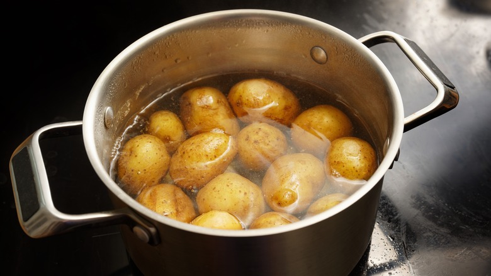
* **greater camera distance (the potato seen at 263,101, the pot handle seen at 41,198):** The potato
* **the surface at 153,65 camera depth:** 60.8 centimeters
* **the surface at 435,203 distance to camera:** 61.5 centimeters
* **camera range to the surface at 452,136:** 66.2 centimeters
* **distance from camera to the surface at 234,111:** 61.6 centimeters
